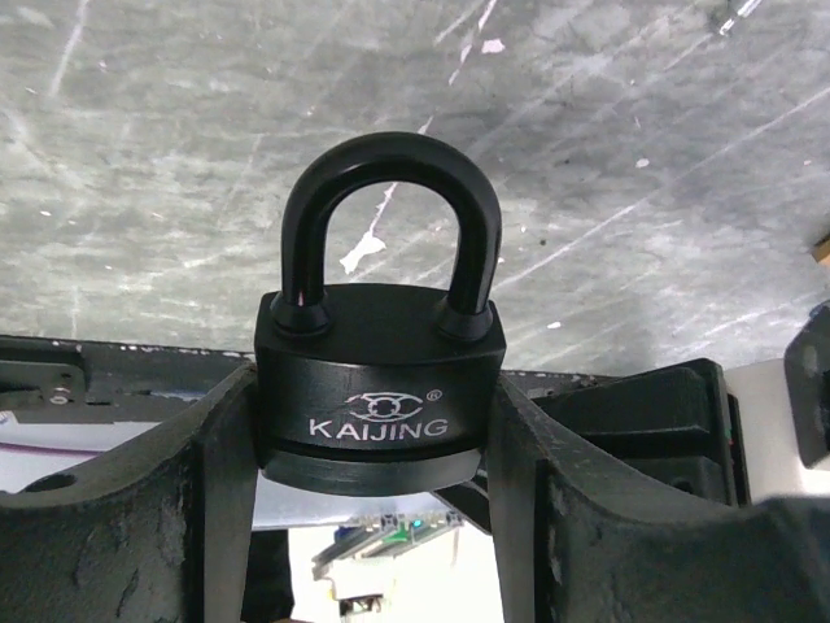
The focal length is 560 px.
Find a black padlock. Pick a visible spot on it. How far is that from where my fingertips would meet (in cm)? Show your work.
Where the fingertips would meet: pixel (380, 380), depth ≈ 14.9 cm
Black padlock: pixel (379, 353), depth ≈ 11.3 cm
Forward = object depth − fingertip depth = 11.3 − 14.9 = -3.6 cm
Right of the fingertips ≈ 0.1 cm
Down from the fingertips ≈ -1.0 cm
Straight-line distance = √(forward² + right² + down²) = √((-3.6)² + 0.1² + (-1.0)²) = 3.7 cm
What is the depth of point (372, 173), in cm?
9.6
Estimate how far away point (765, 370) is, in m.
0.195
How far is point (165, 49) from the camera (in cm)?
19.6
